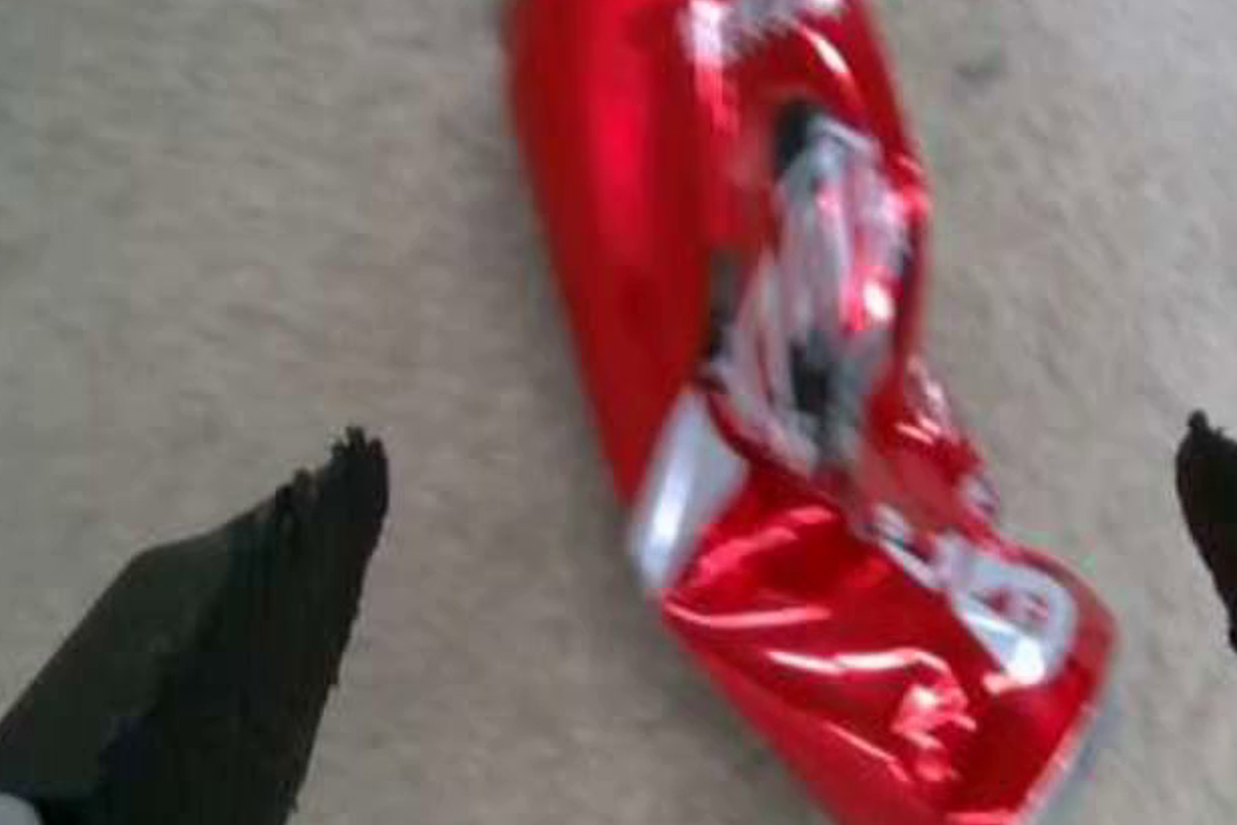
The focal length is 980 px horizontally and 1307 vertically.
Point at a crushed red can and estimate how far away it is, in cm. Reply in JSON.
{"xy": [727, 180], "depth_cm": 14.6}
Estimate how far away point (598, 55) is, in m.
0.144
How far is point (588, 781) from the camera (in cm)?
17.3
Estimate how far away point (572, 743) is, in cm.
17.3
